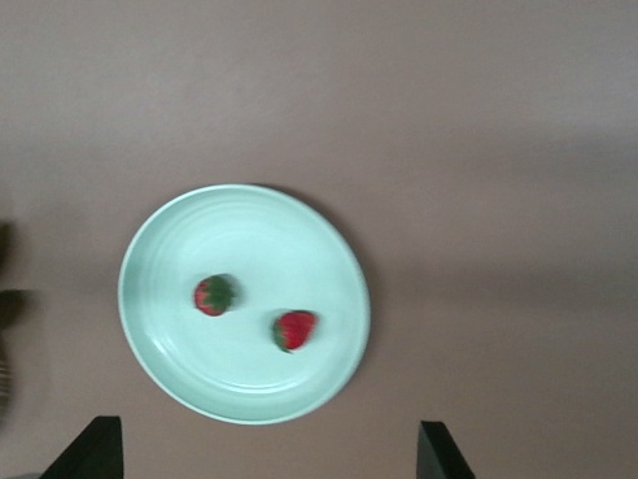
distance left right from fingers to the pale mint plate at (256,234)?
[A] right: 1.0 inches
[B] left: 1.0 inches
B
fingers to the strawberry at (293,325) how far
[A] 5.9 inches
[B] 8.9 inches
B
Would the gripper still be short of the pale mint plate after advancing 20 inches in the direction it points?
[A] Yes
[B] No
B
Based on the hand-eye camera, up or down to aim at the pale mint plate?
[A] up
[B] down
A
